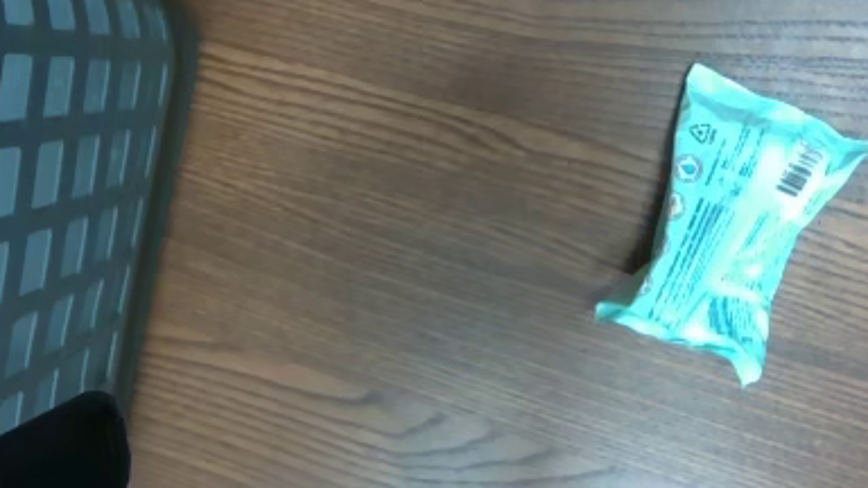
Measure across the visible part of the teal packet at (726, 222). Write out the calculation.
True size ≈ 12.2 cm
Edges: (671, 342), (783, 102)
Size in the image = √((783 - 671)² + (342 - 102)²) = 265 px
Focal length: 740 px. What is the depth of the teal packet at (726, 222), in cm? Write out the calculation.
Distance = focal length × true size / size in the image = 740 × 12.2 / 265 = 34.1 cm
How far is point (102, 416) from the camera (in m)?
0.092
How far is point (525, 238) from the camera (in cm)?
37.5
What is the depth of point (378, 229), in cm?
39.0
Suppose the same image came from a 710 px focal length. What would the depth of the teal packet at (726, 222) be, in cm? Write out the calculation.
Distance = focal length × true size / size in the image = 710 × 12.2 / 265 = 32.7 cm
